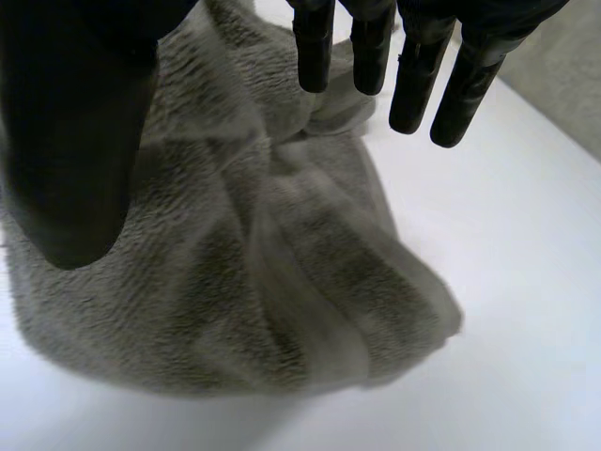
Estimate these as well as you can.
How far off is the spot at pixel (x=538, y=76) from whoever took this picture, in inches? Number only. 25.5
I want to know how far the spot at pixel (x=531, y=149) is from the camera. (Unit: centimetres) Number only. 55.2
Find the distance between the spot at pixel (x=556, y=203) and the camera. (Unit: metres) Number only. 0.504
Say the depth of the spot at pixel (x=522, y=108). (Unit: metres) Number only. 0.629
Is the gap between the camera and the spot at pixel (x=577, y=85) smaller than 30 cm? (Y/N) N
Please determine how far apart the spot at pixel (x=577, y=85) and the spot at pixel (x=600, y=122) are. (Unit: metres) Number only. 0.073
